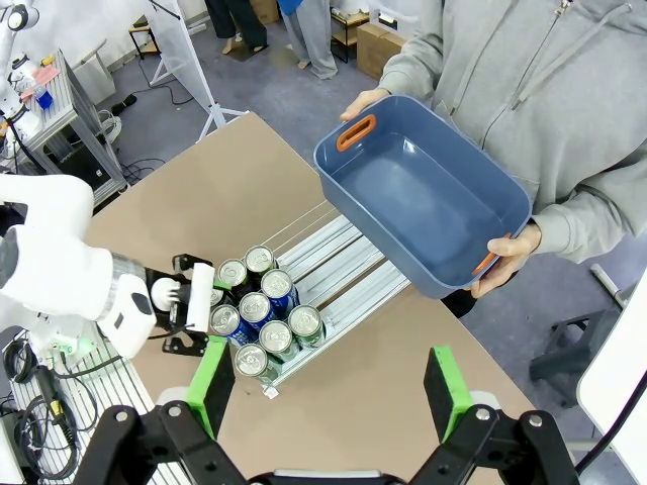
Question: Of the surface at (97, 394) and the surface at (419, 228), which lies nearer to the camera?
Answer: surface at (419, 228)

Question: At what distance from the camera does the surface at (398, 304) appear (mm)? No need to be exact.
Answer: 710

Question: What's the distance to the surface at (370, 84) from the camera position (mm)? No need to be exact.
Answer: 2227

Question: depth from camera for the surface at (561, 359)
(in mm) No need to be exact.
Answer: 1220

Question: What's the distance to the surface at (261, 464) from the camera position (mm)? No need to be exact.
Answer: 594

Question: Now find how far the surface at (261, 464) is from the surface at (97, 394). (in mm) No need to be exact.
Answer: 515

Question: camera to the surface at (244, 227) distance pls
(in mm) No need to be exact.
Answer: 808

